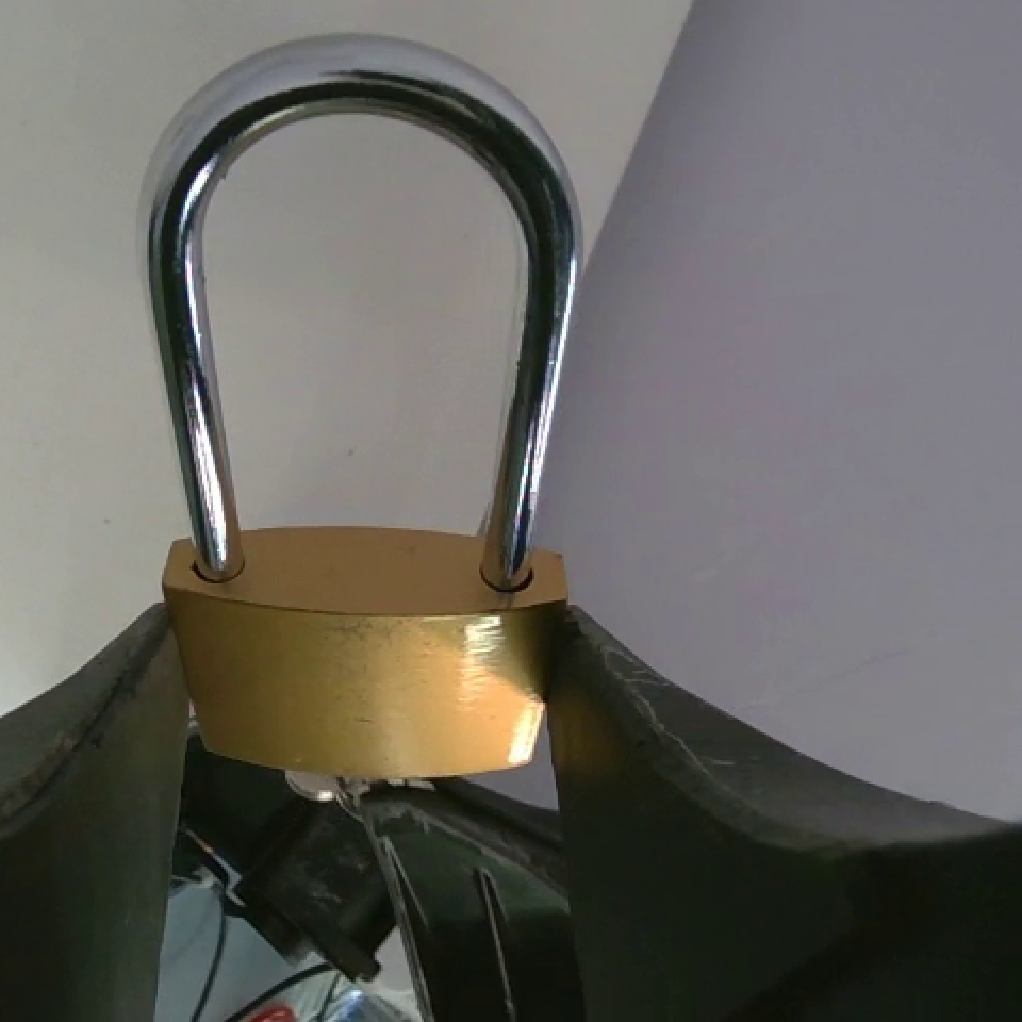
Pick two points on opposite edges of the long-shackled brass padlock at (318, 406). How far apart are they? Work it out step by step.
True span ≈ 4.7 cm
Edge pixels: (171, 406), (552, 406)
Span in pixels = 552 - 171 = 381 px
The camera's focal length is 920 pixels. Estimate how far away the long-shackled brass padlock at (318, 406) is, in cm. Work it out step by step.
Distance from the camera = focal length × true span / span in pixels = 920 × 4.7 / 381 = 11.3 cm
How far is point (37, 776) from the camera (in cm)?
8.0
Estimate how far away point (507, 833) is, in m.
0.23
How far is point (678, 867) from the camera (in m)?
0.08
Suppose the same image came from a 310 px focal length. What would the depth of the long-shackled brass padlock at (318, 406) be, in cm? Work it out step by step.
Distance from the camera = focal length × true span / span in pixels = 310 × 4.7 / 381 = 3.8 cm
